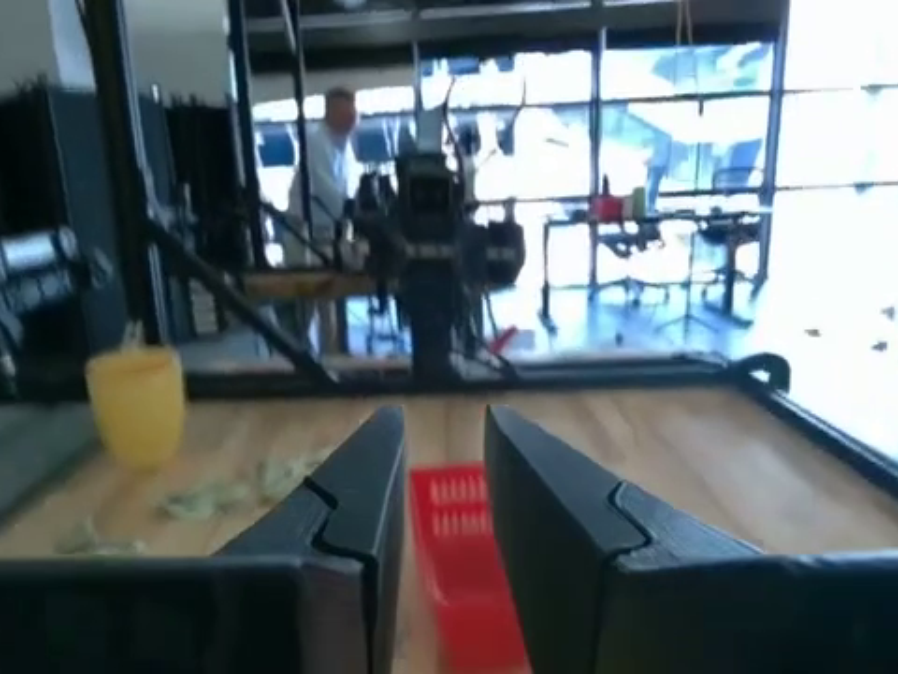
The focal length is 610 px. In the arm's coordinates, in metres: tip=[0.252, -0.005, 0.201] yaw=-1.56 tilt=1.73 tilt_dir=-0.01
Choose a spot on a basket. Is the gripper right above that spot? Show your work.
Basket: at (459, 534)
Going straight down, the gripper lands: below the picture
Gap right in the picture ≈ 0.011 m
Gap up in the picture ≈ 0.302 m
Picture right, in the arm's axes = (cos(yaw), sin(yaw)) = (cos(-1.56), sin(-1.56)) = (0.011, -1.000)
Picture up, in the arm's axes = (-sin(yaw), cos(yaw)) = (1.000, 0.011)
Move = gap right · picture right + gap up · picture up = 0.011 · (0.011, -1.000) + 0.302 · (1.000, 0.011) = (0.302, -0.008) m
Goal = tip + move = (0.252, -0.005) + (0.302, -0.008) = (0.554, -0.013) m
Length of the move = √(0.302² + (-0.008)²) = 0.302 m
Lined up (within 0.02 m)? 0.302 ≥ 0.02, so no
